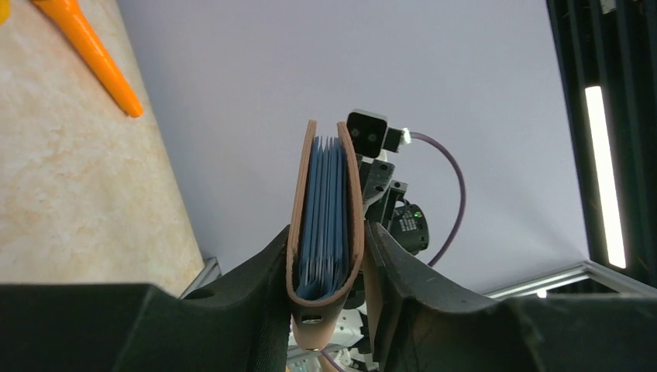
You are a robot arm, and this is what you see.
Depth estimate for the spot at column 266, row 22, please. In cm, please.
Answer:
approximately 73.9 cm
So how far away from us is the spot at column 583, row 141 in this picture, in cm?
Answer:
approximately 211.4 cm
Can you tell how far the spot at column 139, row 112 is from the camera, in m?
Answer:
approximately 0.591 m
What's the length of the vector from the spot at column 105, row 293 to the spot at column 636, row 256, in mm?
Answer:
approximately 2763 mm
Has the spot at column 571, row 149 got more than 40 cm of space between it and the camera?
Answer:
yes
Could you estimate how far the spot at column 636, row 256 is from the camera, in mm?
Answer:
approximately 2023 mm
